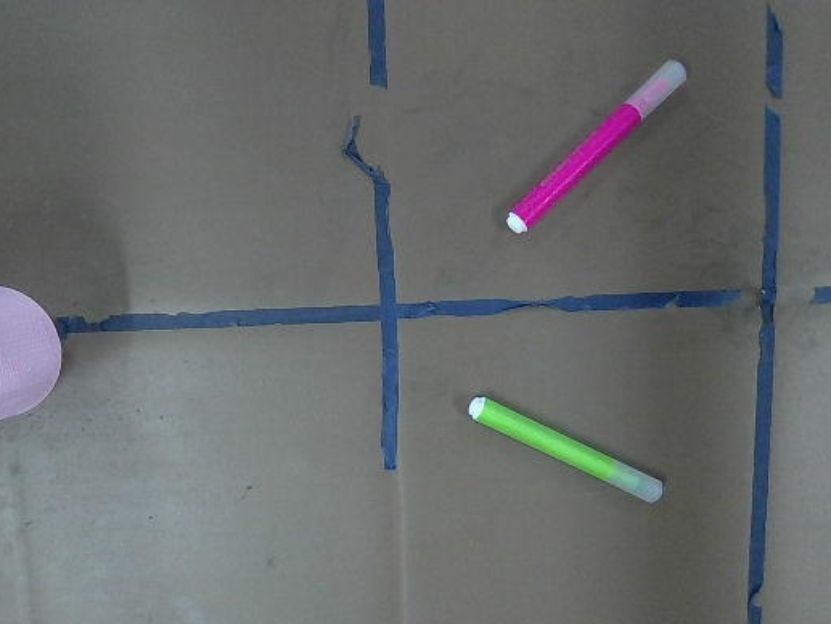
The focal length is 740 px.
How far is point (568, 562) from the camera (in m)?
0.487
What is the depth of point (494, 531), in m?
0.484
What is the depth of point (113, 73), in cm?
44.1
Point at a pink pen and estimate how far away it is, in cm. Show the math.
Location: (542, 200)
Edges: (512, 227), (682, 65)
Apparent span = sqrt((682 - 512)^2 + (227 - 65)^2) = 235 px
Physical span: about 13.5 cm
Distance = focal length * physical span / apparent span = 740 * 13.5 / 235 = 42.5 cm
